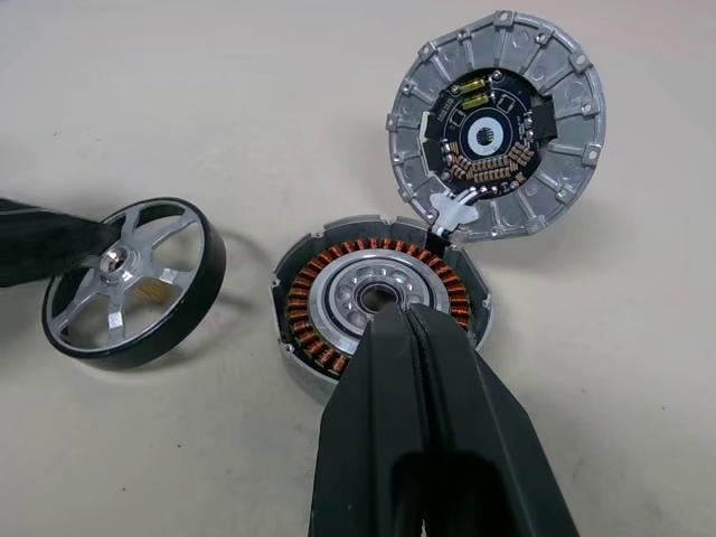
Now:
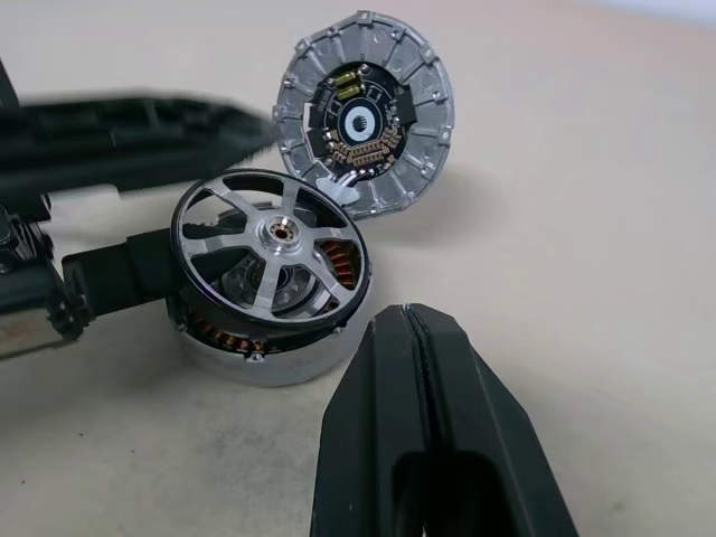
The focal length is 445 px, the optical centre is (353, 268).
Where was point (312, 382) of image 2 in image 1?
hidden
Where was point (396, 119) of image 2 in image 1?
[530, 133]
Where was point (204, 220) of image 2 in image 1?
[310, 231]
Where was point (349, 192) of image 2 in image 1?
[467, 211]
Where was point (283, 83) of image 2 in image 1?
[401, 90]
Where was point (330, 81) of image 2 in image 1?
[455, 88]
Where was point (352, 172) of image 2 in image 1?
[472, 189]
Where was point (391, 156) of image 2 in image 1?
[519, 173]
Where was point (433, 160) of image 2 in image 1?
[573, 182]
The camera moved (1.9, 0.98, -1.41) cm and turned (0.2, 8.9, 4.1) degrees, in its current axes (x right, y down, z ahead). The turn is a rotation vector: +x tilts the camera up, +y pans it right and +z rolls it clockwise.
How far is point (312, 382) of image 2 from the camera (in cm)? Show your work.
Match in image 1: hidden, so can't triangulate
Estimated depth ~ 18.7 cm
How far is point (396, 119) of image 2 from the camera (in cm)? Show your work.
Match in image 1: (530, 133)
Lens distortion: small
Corrected for the turn = (530, 133) rotated by (-0.2, -8.9, -4.1) degrees = (445, 131)
Shift in x = 445 - 396 = 49 px
Pixels from centre = 445 - 353 = 92 px
Depth = (focal length * move right - pixels from centre * move ahead) / shift = (445 * 1.9 - 92 * (-1.41)) / 49 = (845.5 - (-129.72)) / 49 = 975.22 / 49 = 19.9 cm
